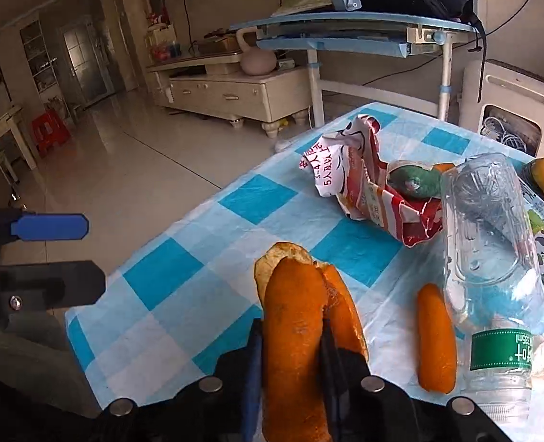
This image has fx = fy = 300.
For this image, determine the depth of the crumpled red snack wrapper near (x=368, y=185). 18.9 cm
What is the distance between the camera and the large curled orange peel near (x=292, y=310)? 10.4 cm
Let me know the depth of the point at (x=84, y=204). 132.7 cm
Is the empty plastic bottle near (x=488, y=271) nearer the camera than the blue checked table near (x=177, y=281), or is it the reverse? the empty plastic bottle
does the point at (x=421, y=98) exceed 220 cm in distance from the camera no
